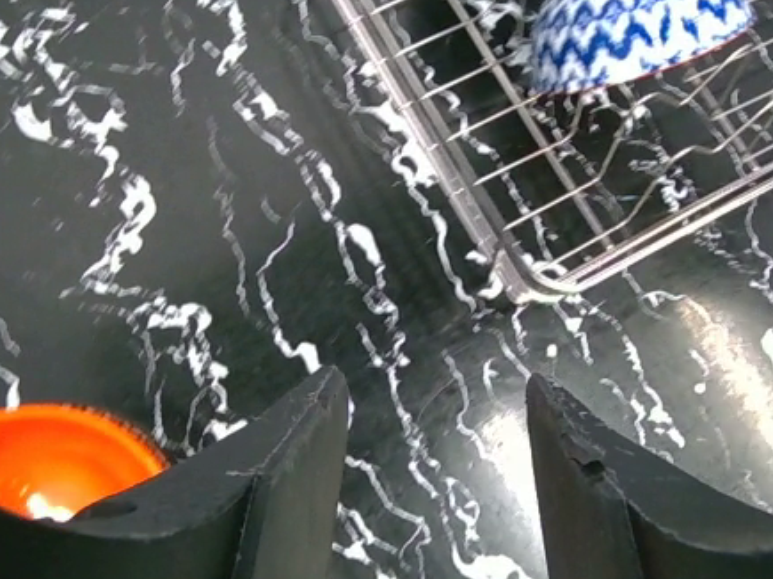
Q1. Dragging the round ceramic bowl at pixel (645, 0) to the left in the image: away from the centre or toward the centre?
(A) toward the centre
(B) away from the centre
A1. A

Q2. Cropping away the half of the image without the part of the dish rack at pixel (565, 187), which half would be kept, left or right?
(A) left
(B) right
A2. B

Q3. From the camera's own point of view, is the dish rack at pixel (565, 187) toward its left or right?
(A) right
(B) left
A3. A

